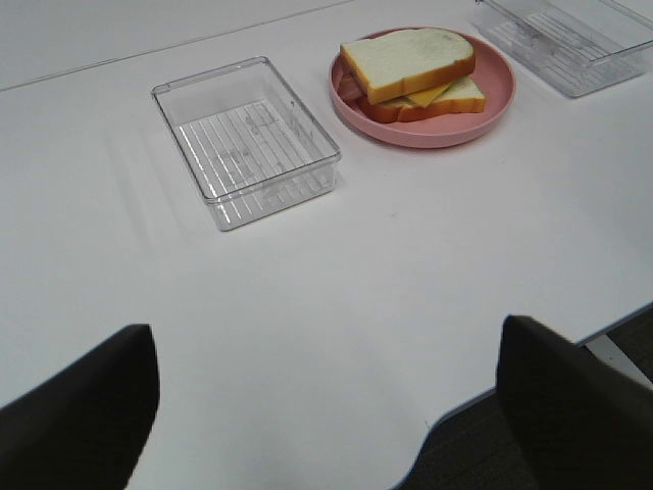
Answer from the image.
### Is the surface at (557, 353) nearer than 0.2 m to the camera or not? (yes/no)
yes

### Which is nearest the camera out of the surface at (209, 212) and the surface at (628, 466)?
surface at (628, 466)

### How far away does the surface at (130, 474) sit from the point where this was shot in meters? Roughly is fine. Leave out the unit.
0.11

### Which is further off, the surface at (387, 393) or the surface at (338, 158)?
surface at (338, 158)

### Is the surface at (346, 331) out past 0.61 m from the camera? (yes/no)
no

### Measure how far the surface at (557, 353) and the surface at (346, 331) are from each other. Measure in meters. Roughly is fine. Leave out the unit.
0.31

